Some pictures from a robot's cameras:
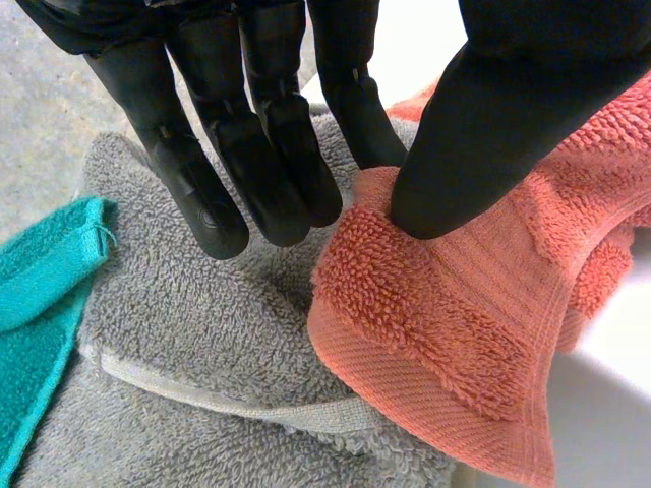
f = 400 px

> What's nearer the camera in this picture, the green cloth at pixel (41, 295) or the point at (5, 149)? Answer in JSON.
{"value": "green cloth at pixel (41, 295)"}
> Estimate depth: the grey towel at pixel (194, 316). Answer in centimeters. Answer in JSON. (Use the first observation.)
{"value_cm": 15.3}
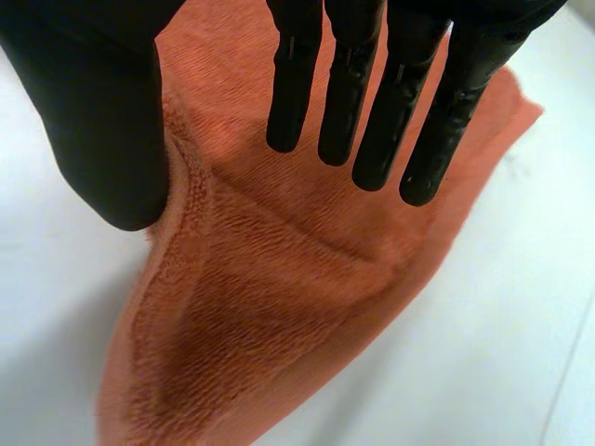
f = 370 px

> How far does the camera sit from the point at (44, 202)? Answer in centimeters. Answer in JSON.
{"value_cm": 16.3}
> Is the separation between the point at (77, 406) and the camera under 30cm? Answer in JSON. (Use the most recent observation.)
{"value": true}
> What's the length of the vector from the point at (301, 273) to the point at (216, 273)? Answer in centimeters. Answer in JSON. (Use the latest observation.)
{"value_cm": 3.7}
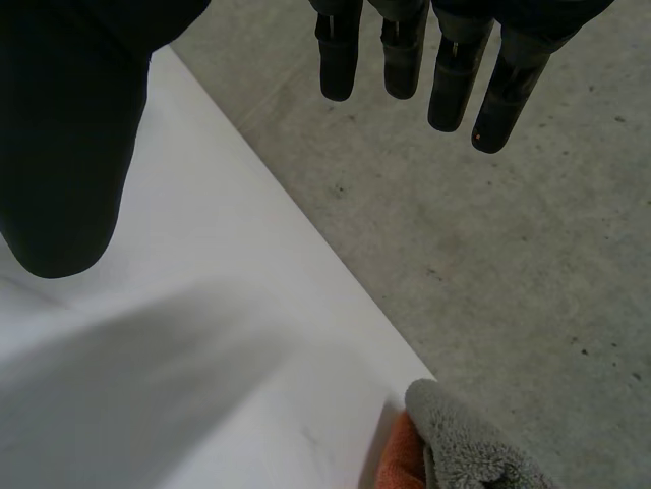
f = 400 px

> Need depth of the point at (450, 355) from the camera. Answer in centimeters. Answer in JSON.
{"value_cm": 65.6}
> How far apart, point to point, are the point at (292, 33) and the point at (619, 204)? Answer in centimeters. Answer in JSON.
{"value_cm": 57.0}
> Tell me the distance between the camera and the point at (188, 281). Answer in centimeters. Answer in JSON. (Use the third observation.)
{"value_cm": 31.8}
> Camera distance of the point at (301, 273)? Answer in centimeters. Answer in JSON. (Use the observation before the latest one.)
{"value_cm": 16.4}
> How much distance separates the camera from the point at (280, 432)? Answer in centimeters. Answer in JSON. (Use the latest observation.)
{"value_cm": 28.6}
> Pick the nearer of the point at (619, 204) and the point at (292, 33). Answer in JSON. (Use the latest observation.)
{"value": "point at (619, 204)"}
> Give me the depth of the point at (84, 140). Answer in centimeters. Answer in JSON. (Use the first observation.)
{"value_cm": 54.9}
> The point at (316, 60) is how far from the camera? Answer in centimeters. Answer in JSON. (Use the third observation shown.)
{"value_cm": 66.7}
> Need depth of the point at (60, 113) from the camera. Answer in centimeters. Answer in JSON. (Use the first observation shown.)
{"value_cm": 52.7}
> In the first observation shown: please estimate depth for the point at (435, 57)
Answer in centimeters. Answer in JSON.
{"value_cm": 39.3}
